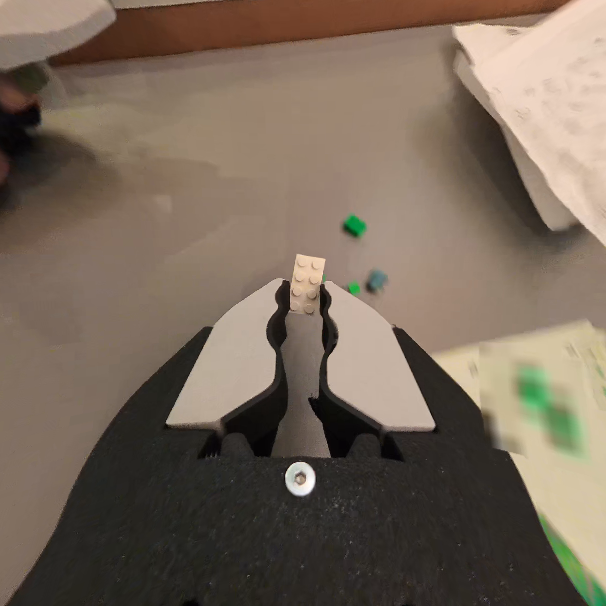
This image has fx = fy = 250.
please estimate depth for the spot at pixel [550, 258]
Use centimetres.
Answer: around 21.1 cm
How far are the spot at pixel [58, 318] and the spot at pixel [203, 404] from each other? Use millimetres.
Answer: around 179 mm
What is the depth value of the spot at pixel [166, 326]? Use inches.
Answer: around 7.1 in
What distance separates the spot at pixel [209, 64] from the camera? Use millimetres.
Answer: around 215 mm
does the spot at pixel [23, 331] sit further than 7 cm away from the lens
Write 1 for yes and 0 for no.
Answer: 1
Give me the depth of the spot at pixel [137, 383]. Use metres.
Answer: around 0.172 m
